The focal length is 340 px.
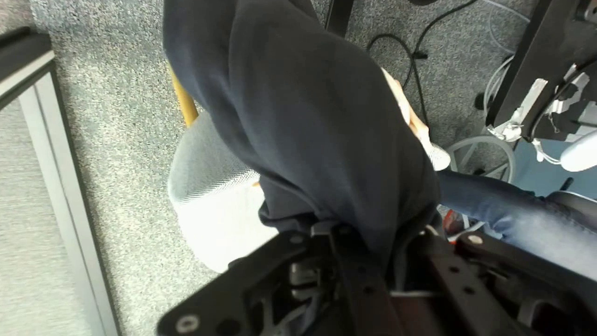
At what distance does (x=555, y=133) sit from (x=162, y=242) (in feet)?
4.11

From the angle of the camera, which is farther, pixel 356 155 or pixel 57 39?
pixel 57 39

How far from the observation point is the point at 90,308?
1306 mm

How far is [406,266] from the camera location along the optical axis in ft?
0.39

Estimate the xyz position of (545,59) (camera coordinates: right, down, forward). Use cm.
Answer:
(30.2, -13.6, 42.2)

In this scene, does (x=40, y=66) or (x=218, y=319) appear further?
(x=40, y=66)

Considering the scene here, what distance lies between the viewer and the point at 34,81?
0.82 meters

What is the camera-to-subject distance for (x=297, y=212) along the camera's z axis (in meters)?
0.14

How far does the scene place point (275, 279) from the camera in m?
0.10

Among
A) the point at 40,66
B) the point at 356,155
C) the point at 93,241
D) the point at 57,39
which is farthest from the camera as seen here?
the point at 93,241

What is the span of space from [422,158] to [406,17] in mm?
1232

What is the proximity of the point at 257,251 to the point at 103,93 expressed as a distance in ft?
3.59

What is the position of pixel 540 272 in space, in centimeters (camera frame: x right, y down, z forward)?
(7.2, 3.1, 10.3)

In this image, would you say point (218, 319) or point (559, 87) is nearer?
point (218, 319)

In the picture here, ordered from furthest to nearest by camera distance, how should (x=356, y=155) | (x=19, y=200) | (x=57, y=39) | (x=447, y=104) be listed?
(x=447, y=104), (x=19, y=200), (x=57, y=39), (x=356, y=155)

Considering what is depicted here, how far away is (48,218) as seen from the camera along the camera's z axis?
1103mm

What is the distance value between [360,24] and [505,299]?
1.18 metres

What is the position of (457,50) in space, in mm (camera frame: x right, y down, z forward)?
(610, -460, 1323)

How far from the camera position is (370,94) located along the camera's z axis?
0.394ft

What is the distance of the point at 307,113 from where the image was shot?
0.12 m

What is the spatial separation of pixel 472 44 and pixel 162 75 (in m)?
1.14

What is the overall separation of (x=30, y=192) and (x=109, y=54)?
19.50 inches

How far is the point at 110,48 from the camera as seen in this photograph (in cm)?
96.8
